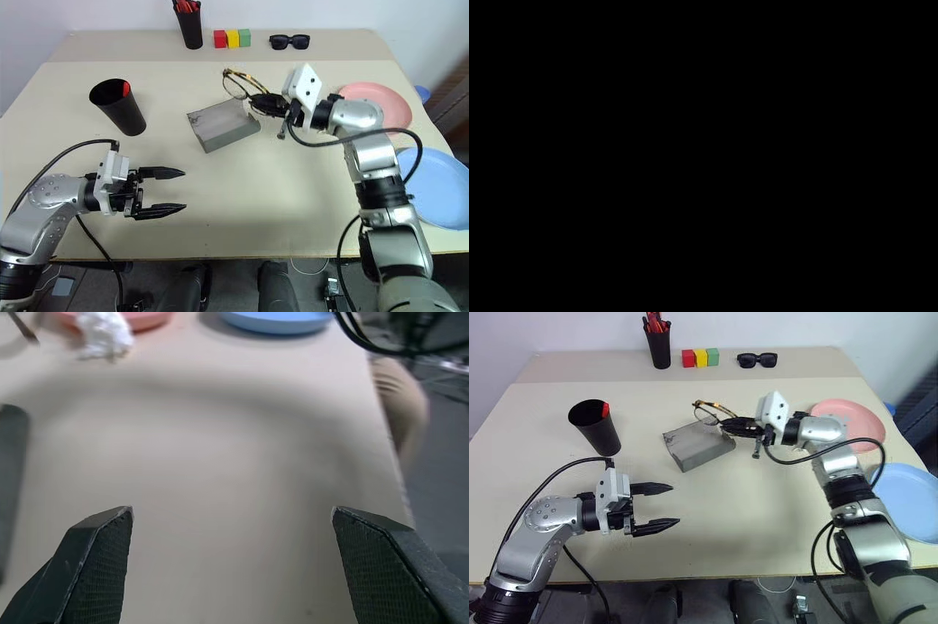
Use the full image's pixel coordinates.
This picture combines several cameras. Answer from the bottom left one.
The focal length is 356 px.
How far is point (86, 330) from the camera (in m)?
0.414
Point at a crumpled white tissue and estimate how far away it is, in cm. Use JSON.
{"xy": [101, 328], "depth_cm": 40.1}
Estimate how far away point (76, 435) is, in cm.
29.3
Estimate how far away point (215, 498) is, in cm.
24.0
